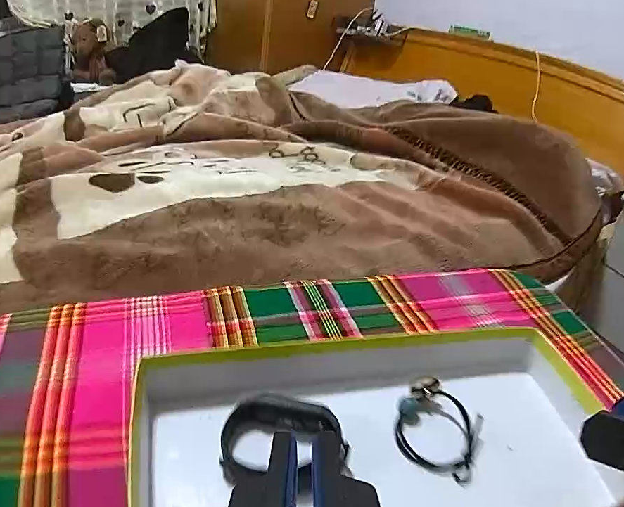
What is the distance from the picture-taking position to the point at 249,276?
0.49m

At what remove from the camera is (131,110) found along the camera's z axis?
108.7cm

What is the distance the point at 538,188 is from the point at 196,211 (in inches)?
25.38

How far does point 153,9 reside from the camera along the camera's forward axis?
6.889ft

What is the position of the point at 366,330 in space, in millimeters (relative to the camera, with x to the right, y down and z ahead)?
(41, 58, 319)

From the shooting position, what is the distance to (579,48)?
1.10 meters

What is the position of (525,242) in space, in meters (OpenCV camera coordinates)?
(0.372, -0.032, 0.695)

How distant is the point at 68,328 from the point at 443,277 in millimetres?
336

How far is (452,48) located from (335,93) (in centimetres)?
49.7

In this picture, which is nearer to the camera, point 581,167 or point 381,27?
point 581,167

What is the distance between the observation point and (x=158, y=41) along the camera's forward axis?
2.07m

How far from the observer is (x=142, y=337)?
283 millimetres

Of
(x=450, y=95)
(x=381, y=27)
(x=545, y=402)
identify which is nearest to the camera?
(x=545, y=402)

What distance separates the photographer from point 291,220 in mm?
624

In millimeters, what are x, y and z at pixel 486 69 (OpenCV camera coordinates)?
(608, -678, 1359)

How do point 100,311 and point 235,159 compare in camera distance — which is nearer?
point 100,311

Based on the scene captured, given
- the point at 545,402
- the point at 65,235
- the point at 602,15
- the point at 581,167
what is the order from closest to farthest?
the point at 545,402, the point at 65,235, the point at 581,167, the point at 602,15

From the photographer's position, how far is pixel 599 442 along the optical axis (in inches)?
4.73

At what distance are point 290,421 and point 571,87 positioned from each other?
134.7 cm

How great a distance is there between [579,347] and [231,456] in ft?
1.06

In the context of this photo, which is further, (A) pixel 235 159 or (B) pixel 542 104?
(B) pixel 542 104

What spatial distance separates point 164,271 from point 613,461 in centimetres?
45.7

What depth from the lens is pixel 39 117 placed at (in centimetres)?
163.5
